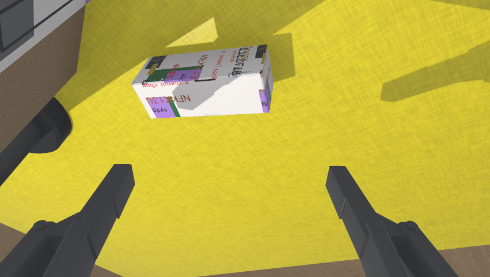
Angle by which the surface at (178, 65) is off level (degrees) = 90
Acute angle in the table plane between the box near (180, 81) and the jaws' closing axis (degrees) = 14
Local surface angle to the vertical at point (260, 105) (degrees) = 90
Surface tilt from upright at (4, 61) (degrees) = 0
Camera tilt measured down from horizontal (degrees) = 42
